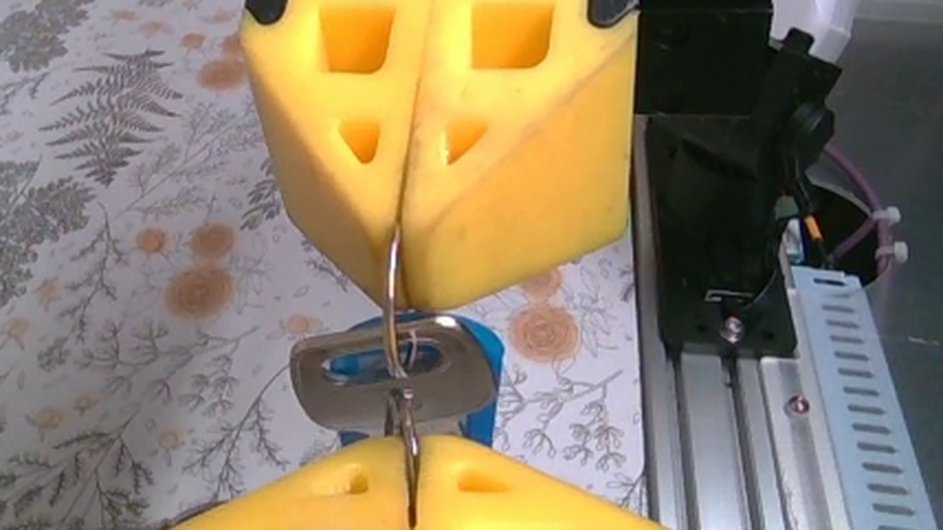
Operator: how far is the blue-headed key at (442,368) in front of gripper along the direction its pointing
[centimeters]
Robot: 1.3cm
